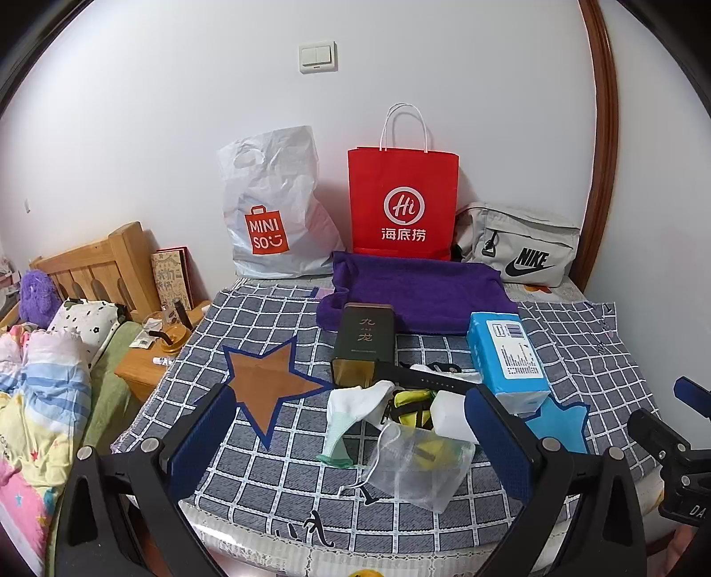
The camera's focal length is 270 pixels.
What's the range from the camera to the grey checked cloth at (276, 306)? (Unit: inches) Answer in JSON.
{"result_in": 20.7}

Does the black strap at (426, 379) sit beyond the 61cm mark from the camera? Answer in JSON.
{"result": false}

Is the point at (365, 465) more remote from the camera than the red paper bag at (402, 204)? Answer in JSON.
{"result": false}

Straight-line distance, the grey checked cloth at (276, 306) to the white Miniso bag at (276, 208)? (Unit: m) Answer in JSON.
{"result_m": 0.190}

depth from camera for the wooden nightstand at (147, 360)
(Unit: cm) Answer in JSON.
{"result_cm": 62.3}

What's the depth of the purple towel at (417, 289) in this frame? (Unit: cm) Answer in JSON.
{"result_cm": 55.8}

